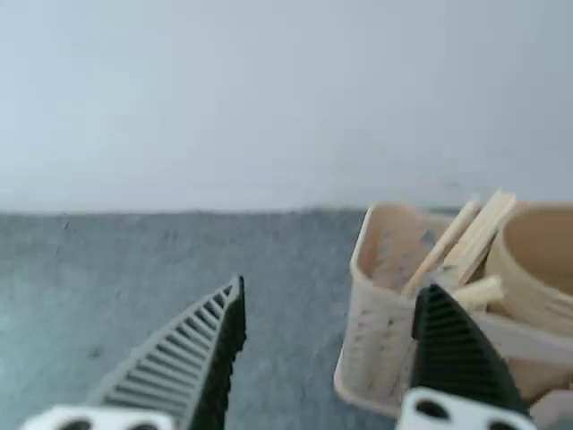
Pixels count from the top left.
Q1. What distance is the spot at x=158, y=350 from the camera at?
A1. I'd say 9.0 centimetres.

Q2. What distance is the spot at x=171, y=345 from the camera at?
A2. I'd say 9.2 centimetres.

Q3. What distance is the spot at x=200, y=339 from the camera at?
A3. I'd say 9.4 centimetres.

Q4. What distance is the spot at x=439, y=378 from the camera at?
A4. I'd say 8.2 centimetres.

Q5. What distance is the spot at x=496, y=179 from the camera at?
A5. I'd say 51.1 centimetres.

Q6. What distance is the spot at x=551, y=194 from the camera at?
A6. I'd say 52.6 centimetres.

